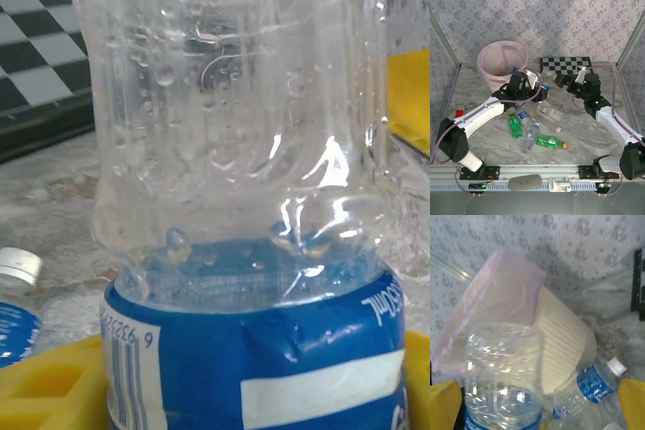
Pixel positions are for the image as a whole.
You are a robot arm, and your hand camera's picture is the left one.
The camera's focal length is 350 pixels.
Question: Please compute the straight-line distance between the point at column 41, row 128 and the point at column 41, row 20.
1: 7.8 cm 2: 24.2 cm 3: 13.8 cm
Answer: 3

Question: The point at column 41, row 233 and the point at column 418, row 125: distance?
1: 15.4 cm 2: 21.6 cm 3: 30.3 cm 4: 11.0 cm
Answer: 3

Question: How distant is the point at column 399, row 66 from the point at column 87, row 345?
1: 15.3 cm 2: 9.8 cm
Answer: 1

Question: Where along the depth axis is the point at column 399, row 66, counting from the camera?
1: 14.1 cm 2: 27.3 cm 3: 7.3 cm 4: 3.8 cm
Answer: 1

